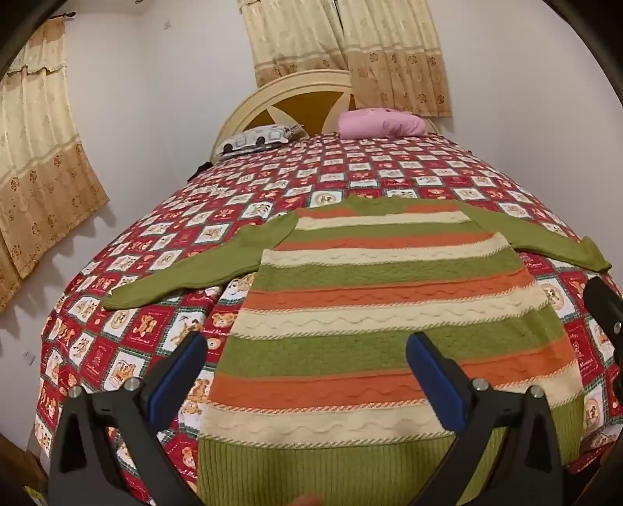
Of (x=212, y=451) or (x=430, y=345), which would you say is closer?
(x=430, y=345)

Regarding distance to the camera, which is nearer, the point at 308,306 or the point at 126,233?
the point at 308,306

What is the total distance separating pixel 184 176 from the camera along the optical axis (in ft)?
6.71

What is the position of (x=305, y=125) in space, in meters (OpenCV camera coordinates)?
(0.010, -1.093, 1.625)

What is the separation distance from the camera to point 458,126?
4.610 ft

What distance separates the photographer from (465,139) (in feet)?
4.75

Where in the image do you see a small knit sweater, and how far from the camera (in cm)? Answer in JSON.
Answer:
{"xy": [373, 311], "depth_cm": 25.6}

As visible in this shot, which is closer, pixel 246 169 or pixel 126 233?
pixel 126 233

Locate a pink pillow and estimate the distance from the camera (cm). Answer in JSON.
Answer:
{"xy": [382, 122], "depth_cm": 113.1}

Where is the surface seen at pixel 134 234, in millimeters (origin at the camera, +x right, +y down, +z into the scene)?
(-627, -117, 718)

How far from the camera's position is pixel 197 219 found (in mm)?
635

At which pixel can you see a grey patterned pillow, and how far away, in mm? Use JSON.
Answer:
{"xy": [256, 138], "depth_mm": 1437}

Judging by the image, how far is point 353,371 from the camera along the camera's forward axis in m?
0.21

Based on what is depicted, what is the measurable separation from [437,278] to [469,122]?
200.3 centimetres

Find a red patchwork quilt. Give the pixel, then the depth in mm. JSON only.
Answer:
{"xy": [272, 187], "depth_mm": 732}

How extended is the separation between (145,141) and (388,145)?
77.83 inches

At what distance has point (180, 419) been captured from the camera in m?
0.20

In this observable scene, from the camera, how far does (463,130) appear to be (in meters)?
1.41

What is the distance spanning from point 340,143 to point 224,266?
107.9cm

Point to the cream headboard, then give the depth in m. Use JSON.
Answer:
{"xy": [280, 90], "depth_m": 1.477}

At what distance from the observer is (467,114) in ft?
4.31

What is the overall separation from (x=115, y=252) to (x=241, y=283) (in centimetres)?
62.3
